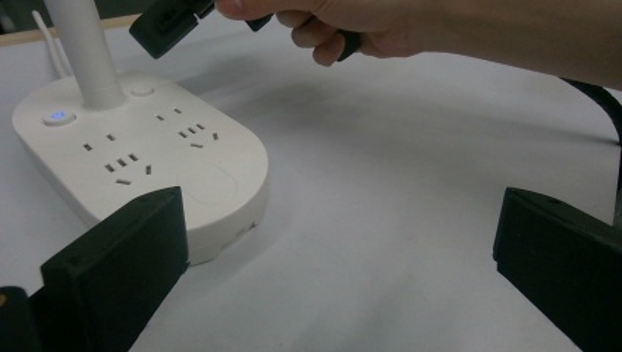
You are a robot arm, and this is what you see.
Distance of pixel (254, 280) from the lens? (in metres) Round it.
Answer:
0.16
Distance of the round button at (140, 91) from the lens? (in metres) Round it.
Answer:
0.22
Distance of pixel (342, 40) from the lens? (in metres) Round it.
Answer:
0.23
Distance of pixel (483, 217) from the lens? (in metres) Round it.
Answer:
0.22
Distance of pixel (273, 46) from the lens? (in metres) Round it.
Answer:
0.39
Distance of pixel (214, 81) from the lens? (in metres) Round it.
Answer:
0.31
